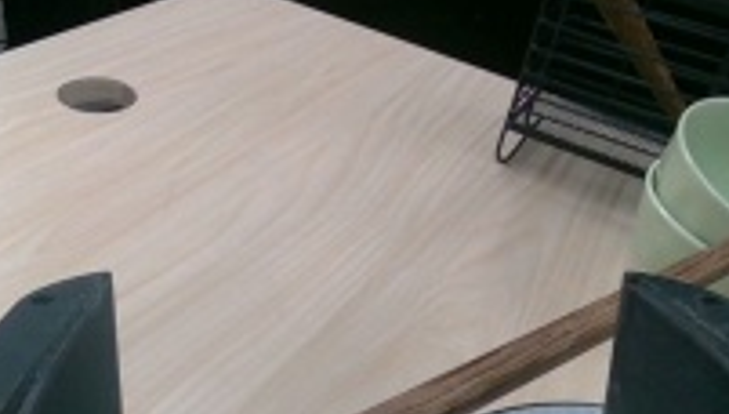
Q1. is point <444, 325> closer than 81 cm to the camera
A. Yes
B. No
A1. A

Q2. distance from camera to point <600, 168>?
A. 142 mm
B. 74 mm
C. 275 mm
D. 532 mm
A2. D

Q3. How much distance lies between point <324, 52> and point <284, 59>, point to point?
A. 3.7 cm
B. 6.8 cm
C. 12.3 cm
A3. A

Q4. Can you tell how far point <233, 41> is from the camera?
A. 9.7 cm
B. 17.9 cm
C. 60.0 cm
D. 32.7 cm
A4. C

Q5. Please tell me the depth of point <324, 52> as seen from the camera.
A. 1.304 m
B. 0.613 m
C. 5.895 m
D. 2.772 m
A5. B

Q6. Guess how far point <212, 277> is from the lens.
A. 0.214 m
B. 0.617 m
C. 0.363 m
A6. C

